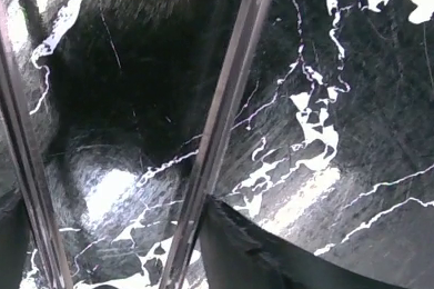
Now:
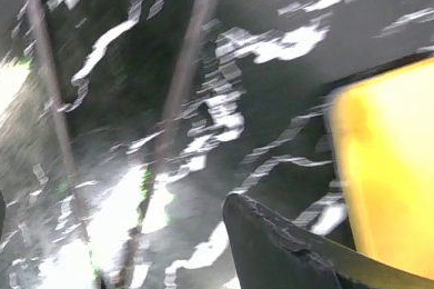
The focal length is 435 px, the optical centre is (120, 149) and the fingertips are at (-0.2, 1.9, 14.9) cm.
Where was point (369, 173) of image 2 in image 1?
out of view
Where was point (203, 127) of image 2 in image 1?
[281, 146]
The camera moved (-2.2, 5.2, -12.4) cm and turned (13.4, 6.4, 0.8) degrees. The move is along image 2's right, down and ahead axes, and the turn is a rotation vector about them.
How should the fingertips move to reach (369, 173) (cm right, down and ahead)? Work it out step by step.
In image 1: out of view, so can't triangulate
Depth by eye ≈ 30.2 cm
Right of the camera ≈ 17.5 cm
Down from the camera ≈ 1.6 cm
From the fingertips = (right, down, depth) − fingertips = (17.5, 1.6, 30.2) − (-0.2, 1.9, 14.9) = (17.7, -0.3, 15.3) cm
Would closing now pinch that exact spot? no
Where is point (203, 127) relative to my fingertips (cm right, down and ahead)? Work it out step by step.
In image 1: (281, 146)
Lens distortion: small
Corrected for the turn = (281, 146) rotated by (-13.4, -6.4, -0.8) degrees = (231, 246)
Disparity in y = 246 − 127 = 119 px
Pixels from centre = 246 − 149 = 97 px
Depth = (focal length × move down − pixels from centre × move ahead) / disparity = (435 × 5.2 − 97 × (-12.4)) / 119 = (2262 − (-1202.8)) / 119 = 3464.8 / 119 = 29.1 cm
Right of the camera = (x − centre x) × depth / focal length = (203 − 120) × 29.1 / 435 = 5.6 cm
Down from the camera = (y − centre y) × depth / focal length = (127 − 149) × 29.1 / 435 = -1.5 cm
From the fingertips = (right, down, depth) − fingertips = (5.6, -1.5, 29.1) − (-0.2, 1.9, 14.9) = (5.8, -3.4, 14.2) cm
Would closing now pinch that exact spot? no
